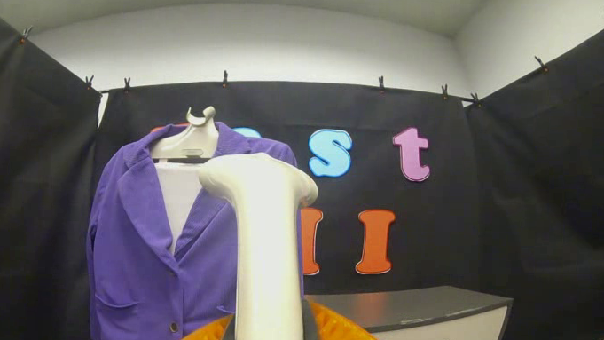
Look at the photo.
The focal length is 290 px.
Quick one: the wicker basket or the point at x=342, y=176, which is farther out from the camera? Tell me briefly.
I can't tell, because I don't see any wicker basket.
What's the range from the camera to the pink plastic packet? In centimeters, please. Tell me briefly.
I don't see any pink plastic packet in this image.
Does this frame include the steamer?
yes
